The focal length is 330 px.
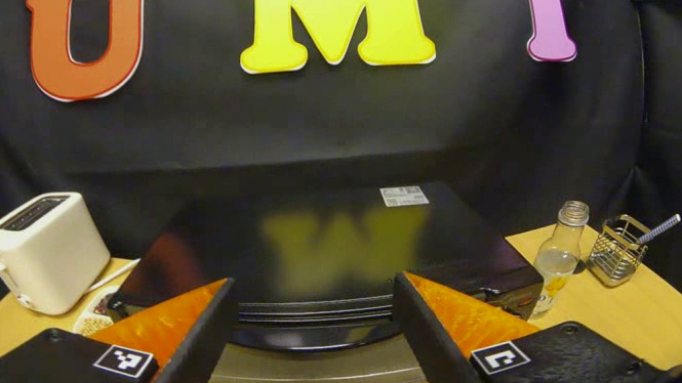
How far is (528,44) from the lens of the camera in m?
0.512

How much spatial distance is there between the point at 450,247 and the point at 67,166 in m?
0.674

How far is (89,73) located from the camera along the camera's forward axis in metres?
0.425

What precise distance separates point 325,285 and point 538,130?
597 millimetres

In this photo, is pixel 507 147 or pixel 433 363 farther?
pixel 507 147

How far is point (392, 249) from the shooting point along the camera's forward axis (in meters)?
0.265

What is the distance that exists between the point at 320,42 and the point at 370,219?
1.186ft

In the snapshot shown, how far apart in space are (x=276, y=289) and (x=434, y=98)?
47.0 cm

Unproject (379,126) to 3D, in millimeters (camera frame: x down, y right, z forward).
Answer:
(-127, 69, 556)

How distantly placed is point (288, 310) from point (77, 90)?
58.0 centimetres

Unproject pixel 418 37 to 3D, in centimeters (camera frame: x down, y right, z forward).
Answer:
(-30.2, 14.4, 50.6)

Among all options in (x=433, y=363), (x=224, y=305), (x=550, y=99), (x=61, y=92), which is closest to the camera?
(x=433, y=363)

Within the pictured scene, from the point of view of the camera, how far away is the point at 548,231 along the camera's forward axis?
23.11 inches

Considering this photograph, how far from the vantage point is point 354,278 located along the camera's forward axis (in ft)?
0.761

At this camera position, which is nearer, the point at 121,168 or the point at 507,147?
the point at 121,168

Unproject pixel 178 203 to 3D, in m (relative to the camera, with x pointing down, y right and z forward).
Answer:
(0.033, -0.296, 0.553)

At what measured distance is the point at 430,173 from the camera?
59.4 centimetres

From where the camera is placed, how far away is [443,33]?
50.4 centimetres

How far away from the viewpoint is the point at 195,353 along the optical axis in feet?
0.288

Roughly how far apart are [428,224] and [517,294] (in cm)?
11.9

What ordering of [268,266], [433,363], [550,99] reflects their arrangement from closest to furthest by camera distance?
[433,363] < [268,266] < [550,99]

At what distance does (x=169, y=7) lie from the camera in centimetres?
41.5
